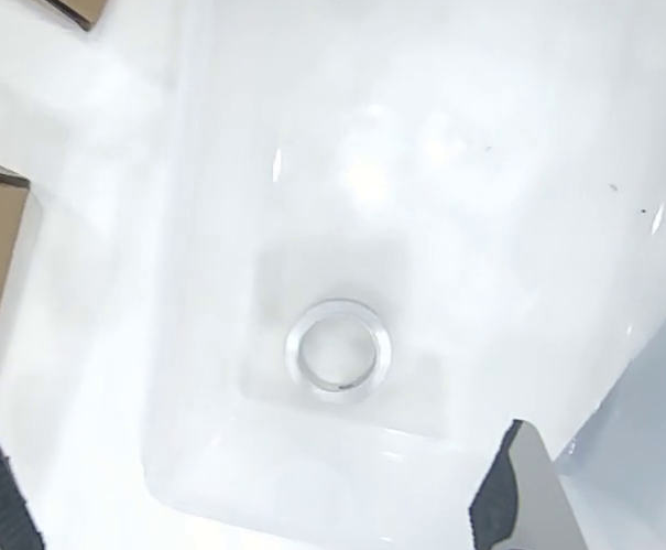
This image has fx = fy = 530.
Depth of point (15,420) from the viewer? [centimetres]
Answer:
about 27.2 centimetres
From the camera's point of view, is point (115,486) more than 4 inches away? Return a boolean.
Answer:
true
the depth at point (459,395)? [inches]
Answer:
about 10.2 inches
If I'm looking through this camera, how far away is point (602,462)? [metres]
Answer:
about 0.258 metres
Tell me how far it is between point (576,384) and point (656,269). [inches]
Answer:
about 2.3 inches
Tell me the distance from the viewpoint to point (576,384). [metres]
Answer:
about 0.257 metres
